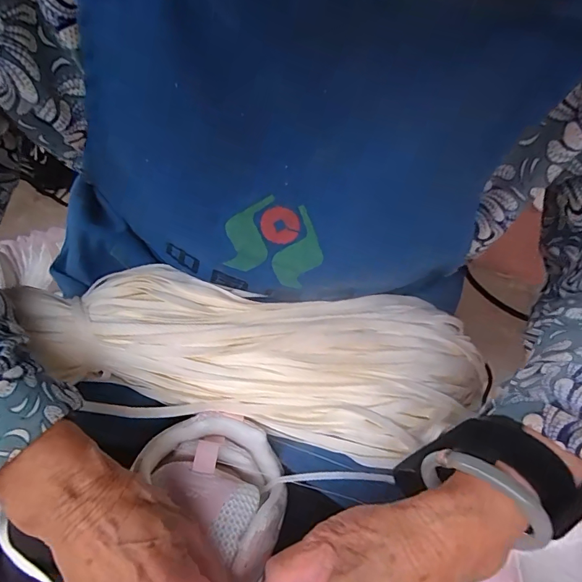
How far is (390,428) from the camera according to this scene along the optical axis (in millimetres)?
299

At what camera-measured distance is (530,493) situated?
0.674ft

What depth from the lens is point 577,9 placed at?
17.9 cm

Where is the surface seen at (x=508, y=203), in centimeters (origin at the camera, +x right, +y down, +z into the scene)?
(12.7, -4.7, 27.5)

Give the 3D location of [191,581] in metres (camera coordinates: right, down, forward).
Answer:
(-0.048, 0.141, 0.182)

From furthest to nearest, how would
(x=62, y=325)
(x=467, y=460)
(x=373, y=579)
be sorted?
1. (x=62, y=325)
2. (x=467, y=460)
3. (x=373, y=579)

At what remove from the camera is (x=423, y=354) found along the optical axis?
0.332 meters

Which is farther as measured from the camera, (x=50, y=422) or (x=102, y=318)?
(x=102, y=318)

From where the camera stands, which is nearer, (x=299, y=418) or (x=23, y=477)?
(x=23, y=477)

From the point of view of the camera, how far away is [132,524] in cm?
19.1

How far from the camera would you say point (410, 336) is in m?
0.339

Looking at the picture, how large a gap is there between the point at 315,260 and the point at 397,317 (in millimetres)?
102

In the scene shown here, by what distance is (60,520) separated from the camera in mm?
188

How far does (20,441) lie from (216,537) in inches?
5.35

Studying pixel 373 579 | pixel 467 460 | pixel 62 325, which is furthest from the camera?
pixel 62 325

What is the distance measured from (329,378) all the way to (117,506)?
6.74 inches

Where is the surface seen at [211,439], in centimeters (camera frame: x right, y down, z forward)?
(-6.4, 11.9, 31.5)

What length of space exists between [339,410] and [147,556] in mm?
163

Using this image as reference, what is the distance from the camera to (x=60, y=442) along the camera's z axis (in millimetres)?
198

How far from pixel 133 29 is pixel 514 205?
22.1 centimetres

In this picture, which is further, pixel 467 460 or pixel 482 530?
pixel 467 460

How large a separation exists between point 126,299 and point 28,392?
0.114 meters

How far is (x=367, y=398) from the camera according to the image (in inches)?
12.11
